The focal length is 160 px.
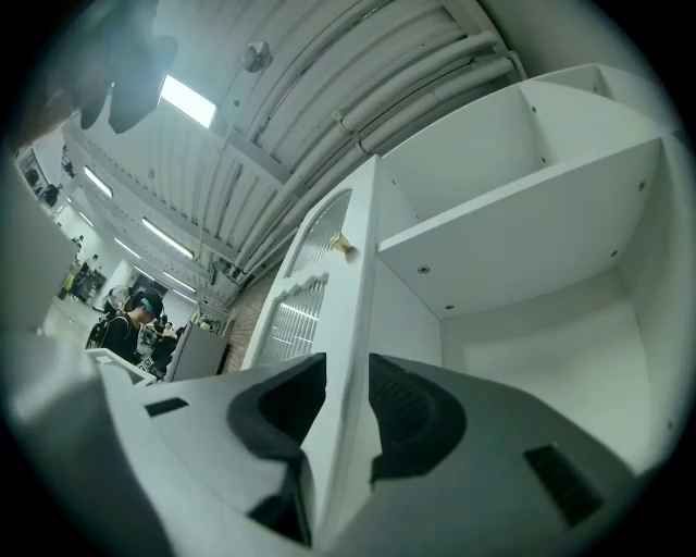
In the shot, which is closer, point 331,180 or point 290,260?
point 290,260

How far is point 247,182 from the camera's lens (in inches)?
56.05

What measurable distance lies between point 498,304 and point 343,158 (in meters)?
1.036

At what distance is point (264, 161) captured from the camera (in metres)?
1.124

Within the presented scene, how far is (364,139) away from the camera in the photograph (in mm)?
748

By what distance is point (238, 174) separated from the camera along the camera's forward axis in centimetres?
134.5

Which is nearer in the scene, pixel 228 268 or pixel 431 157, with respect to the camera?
pixel 431 157

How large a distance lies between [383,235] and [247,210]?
2.130 m

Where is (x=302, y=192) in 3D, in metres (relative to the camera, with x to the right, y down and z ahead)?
(-0.393, -0.749, 1.317)

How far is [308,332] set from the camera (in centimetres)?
19.3

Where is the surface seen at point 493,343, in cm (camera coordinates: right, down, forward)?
(24.7, 11.1, 21.5)

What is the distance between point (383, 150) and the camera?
79.3cm

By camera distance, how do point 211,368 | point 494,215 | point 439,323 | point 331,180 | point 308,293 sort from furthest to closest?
point 211,368 > point 331,180 > point 439,323 > point 308,293 > point 494,215

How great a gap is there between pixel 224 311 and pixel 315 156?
8.721 feet

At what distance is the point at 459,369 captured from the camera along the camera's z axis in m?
0.235

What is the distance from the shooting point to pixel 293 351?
19.4cm

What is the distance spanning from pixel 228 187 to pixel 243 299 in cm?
183.7

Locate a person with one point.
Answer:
[135,317]
